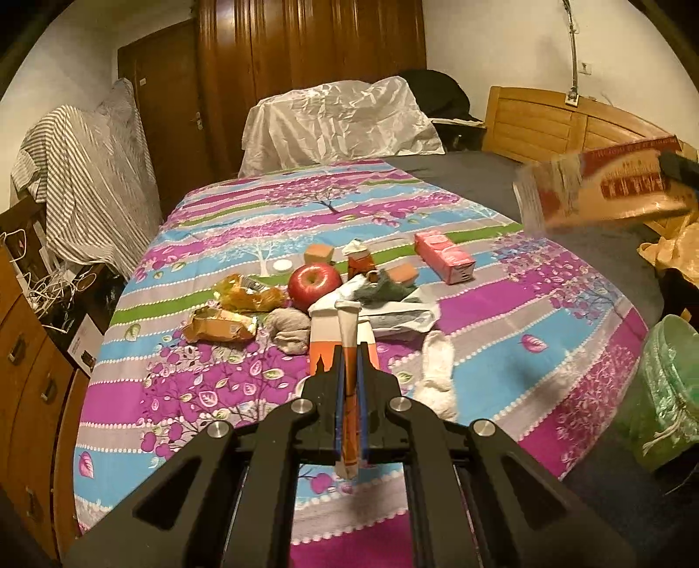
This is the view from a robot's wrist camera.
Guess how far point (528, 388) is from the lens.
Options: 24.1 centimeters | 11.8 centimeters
24.1 centimeters

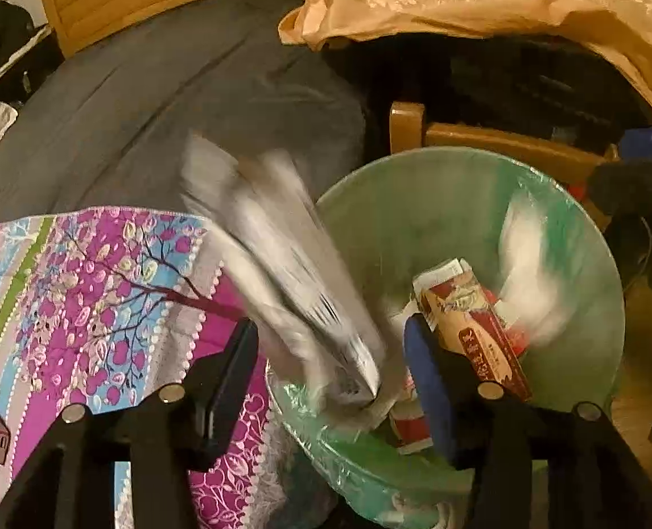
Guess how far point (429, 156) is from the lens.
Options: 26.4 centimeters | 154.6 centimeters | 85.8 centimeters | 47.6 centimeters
26.4 centimeters

